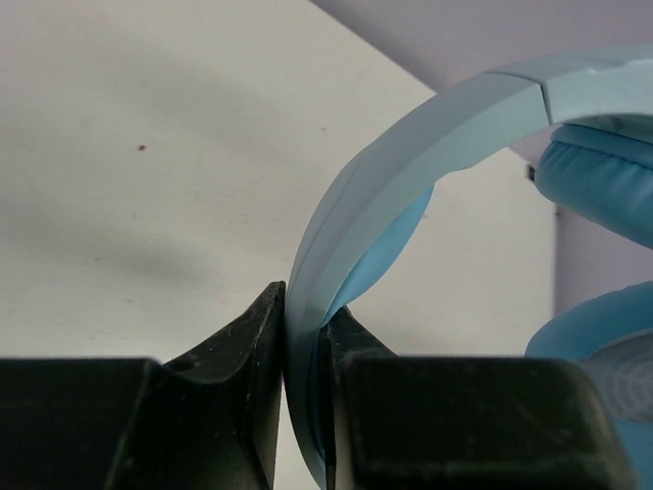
[request] In this photo, does point x=168, y=309 lie less than 20 in from the point the shot was taken from? (yes/no)
[reply] yes
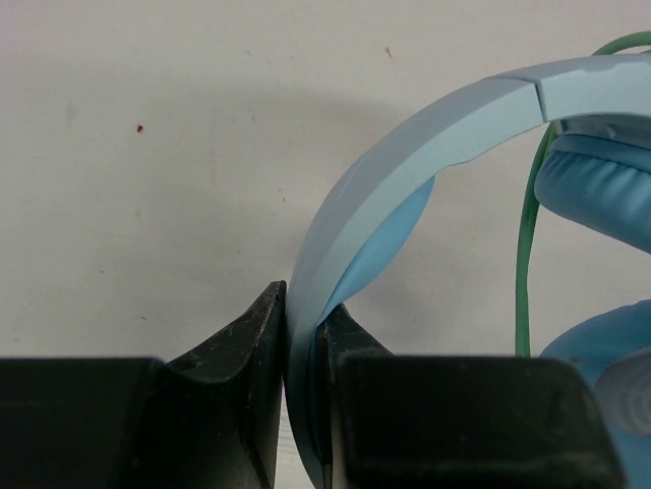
[request] In this photo, does point x=255, y=344 lie less than 5 in from the point the shot was taken from? (yes/no)
[reply] yes
